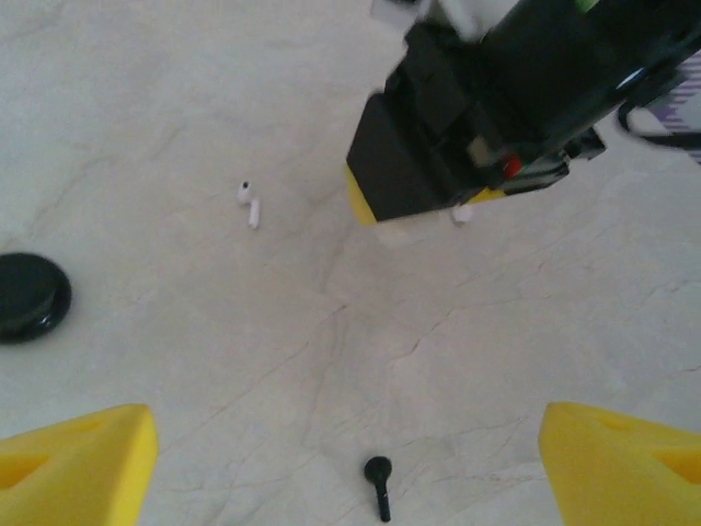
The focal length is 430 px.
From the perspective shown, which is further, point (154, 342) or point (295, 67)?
point (295, 67)

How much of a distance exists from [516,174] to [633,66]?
0.05 meters

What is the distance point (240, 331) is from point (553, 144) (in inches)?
7.47

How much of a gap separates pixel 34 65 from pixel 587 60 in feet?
1.13

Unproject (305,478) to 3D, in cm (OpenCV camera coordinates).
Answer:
(-2.1, 11.5, 23.0)

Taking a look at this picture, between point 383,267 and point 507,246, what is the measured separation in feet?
0.38

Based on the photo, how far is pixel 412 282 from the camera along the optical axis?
306 millimetres

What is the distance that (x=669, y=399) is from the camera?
0.32 m

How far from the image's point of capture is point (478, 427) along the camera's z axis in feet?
0.89

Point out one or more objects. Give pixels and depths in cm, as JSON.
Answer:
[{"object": "black earbud", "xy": [379, 484], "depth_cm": 22.9}]

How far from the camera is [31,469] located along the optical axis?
6.6 cm

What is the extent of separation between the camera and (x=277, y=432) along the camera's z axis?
0.777 feet

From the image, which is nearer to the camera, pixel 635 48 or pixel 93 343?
pixel 635 48

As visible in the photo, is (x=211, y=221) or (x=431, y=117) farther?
(x=211, y=221)

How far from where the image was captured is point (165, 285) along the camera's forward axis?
255 mm

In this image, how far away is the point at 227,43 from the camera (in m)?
0.36

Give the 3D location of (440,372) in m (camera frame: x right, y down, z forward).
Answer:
(0.063, 0.070, 0.281)

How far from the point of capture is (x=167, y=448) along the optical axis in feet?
0.72
